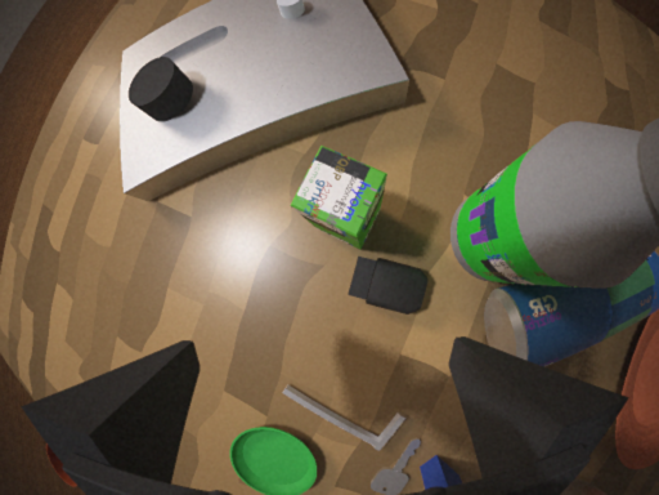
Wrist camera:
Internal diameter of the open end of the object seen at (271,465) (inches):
2.4
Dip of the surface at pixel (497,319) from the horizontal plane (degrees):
90
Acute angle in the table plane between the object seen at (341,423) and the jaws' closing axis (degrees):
32
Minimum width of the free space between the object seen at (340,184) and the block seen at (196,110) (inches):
1.8
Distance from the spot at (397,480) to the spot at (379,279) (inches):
5.8
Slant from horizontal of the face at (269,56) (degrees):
0
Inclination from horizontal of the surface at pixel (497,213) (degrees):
90
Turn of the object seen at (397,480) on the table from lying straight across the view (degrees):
66
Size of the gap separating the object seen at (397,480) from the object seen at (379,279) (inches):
3.5
